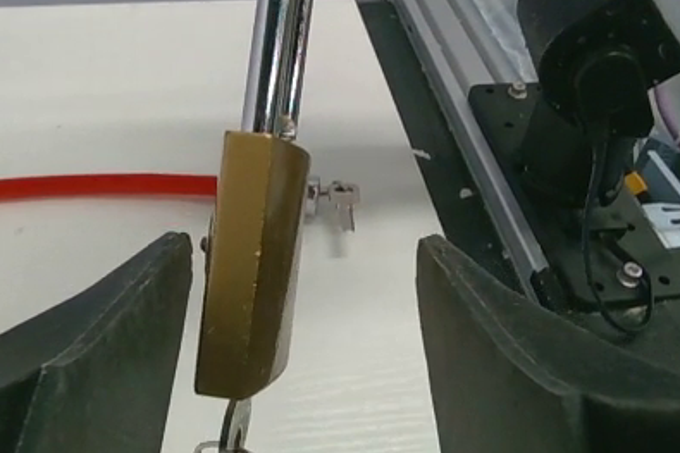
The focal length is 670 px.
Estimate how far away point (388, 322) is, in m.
0.353
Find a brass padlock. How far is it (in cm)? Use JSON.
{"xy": [253, 243], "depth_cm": 10.1}
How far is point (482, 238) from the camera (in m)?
0.425
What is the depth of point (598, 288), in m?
0.367
